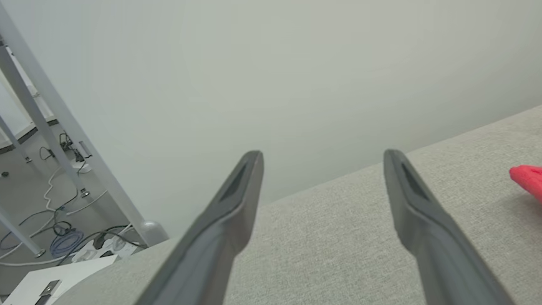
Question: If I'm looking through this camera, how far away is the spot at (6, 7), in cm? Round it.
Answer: 48

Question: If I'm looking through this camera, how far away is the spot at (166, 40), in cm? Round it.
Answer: 52

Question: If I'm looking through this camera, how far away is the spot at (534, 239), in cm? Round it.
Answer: 24

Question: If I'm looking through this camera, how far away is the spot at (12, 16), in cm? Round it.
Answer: 48

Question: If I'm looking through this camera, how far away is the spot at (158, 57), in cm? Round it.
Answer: 53

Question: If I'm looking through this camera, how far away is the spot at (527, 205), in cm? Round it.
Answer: 27

